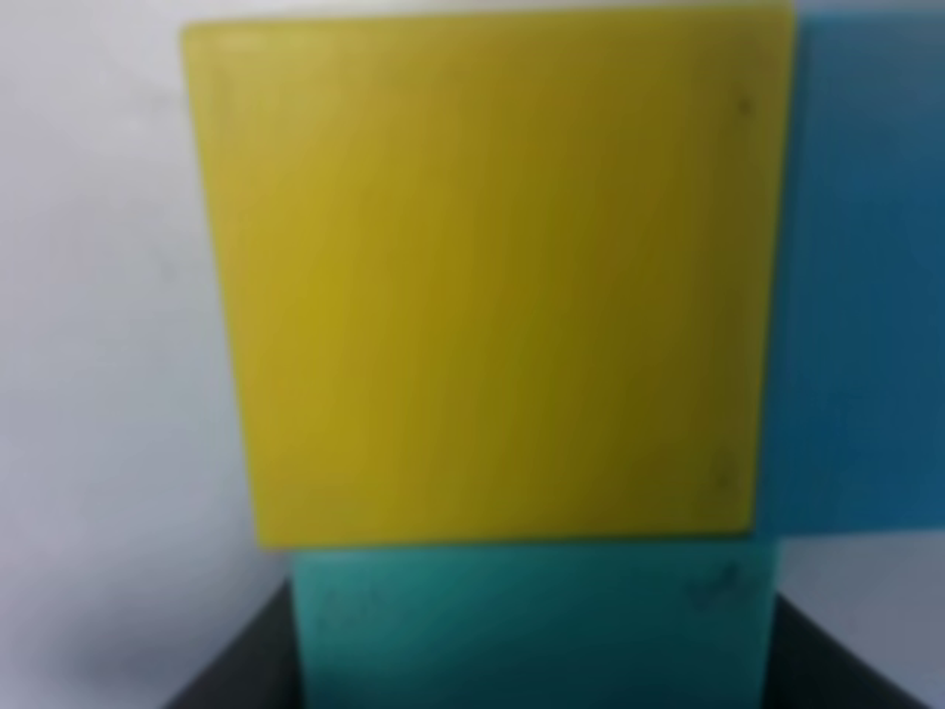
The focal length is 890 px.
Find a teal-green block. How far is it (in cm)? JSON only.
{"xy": [532, 622], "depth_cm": 9.0}
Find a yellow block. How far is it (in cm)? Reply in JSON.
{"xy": [488, 282], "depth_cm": 7.8}
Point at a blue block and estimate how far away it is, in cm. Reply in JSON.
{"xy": [864, 282], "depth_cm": 8.0}
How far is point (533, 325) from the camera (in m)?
0.08
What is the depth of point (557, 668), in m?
0.09
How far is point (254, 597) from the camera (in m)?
0.12
